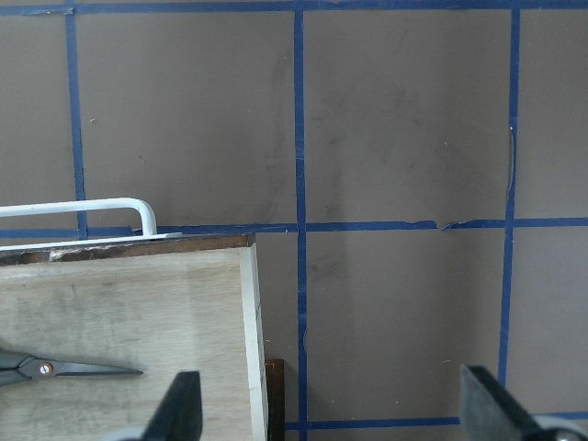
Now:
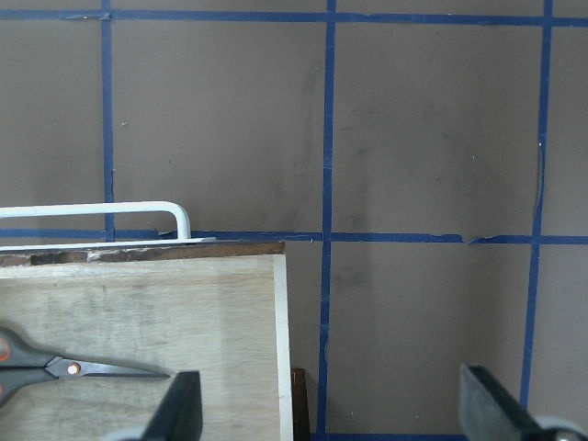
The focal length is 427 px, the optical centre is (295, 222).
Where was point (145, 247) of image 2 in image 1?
[108, 245]
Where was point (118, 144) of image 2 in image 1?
[87, 141]
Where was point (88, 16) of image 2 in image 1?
[51, 11]
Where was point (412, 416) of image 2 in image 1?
[393, 402]
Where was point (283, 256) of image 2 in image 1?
[249, 249]
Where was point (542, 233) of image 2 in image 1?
[515, 217]
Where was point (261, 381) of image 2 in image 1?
[235, 374]
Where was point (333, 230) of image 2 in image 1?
[307, 220]
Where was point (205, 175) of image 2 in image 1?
[176, 169]
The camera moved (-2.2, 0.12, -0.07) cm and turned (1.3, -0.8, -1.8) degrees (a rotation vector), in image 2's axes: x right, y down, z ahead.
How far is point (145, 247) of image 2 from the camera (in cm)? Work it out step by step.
In image 1: (108, 245)
Lens distortion: small
With the camera's turn undone = (108, 245) rotated by (-1.3, 0.8, 1.8) degrees = (114, 249)
Shift in x = 114 - 145 = -31 px
Pixels from centre = 114 - 295 = -181 px
Depth = (focal length · move right - pixels from centre · move ahead) / shift = (427 · (-2.2) - (-181) · (-0.07)) / (-31) = (-939.4 - 12.67) / (-31) = -952.07 / (-31) = 30.7 cm
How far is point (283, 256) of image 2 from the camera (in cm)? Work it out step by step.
In image 1: (249, 249)
Lens distortion: small
With the camera's turn undone = (249, 249) rotated by (-1.3, 0.8, 1.8) degrees = (254, 257)
Shift in x = 254 - 283 = -29 px
Pixels from centre = 254 - 295 = -41 px
Depth = (focal length · move right - pixels from centre · move ahead) / shift = (427 · (-2.2) - (-41) · (-0.07)) / (-29) = (-939.4 - 2.87) / (-29) = -942.27 / (-29) = 32.5 cm
